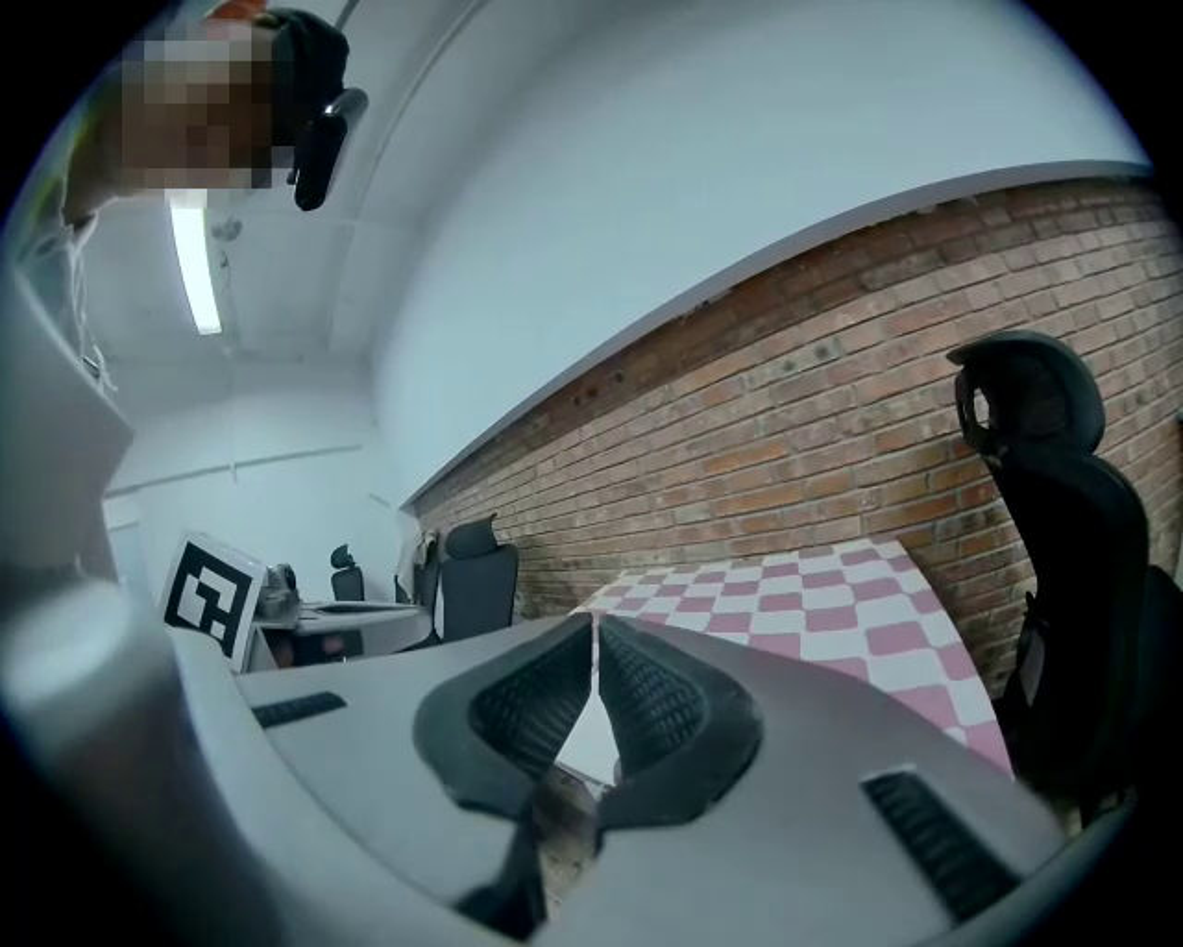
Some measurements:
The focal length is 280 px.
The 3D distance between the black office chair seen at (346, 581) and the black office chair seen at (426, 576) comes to 98 cm.
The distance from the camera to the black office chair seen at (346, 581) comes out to 165 cm.
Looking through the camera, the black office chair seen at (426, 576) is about 144 cm away.
